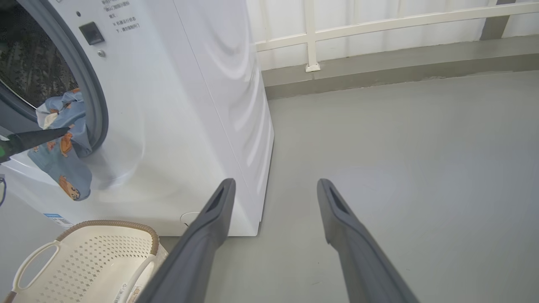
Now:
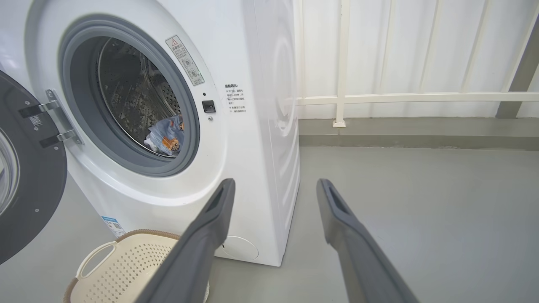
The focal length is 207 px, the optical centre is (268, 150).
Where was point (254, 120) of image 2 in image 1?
[158, 40]
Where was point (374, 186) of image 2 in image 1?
[357, 129]
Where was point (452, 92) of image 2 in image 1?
[434, 13]
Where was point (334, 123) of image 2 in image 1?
[307, 68]
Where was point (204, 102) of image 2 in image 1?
[83, 29]
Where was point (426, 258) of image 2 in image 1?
[420, 198]
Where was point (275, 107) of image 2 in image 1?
[205, 28]
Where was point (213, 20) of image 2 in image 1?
out of view
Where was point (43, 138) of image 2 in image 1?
out of view
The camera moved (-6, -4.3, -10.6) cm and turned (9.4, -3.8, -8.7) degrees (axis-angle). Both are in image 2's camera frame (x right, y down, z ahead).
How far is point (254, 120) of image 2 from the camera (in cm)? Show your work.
Same point in image 1: (158, 40)
Lens distortion: small
Without the rotation = (158, 40) rotated by (-9.4, 3.8, 8.7) degrees = (196, 70)
Parallax in x = 196 - 254 = -58 px
Pixels from centre = 196 - 268 = -72 px
Depth = (focal length · move right - pixels from centre · move ahead) / parallax = (207 · (-6) - (-72) · (-10.6)) / (-58) = (-1242 - 763.2) / (-58) = -2005.2 / (-58) = 34.6 cm
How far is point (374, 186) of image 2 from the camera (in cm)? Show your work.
Same point in image 1: (357, 129)
Lens distortion: small
Without the rotation = (357, 129) rotated by (-9.4, 3.8, 8.7) degrees = (374, 178)
Parallax in y = 178 - 186 = -8 px, too small to triangulate
Depth ≈ 77.3 cm
